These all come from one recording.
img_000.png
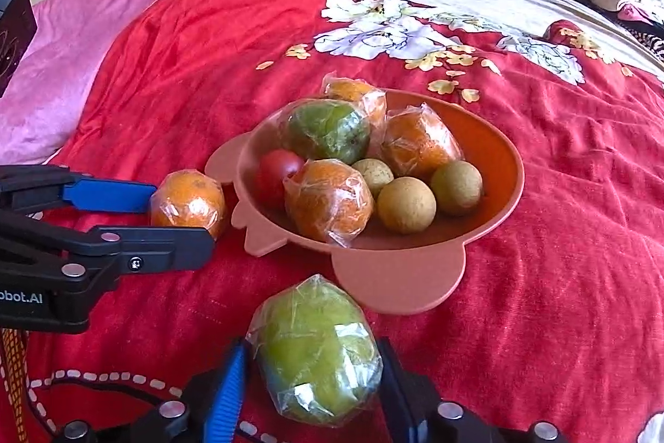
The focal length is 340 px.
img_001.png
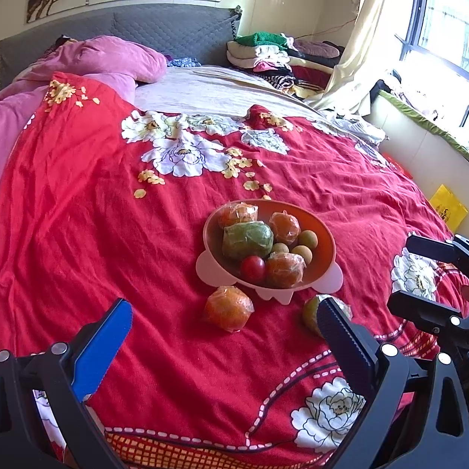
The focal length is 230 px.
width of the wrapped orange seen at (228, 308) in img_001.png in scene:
40 mm
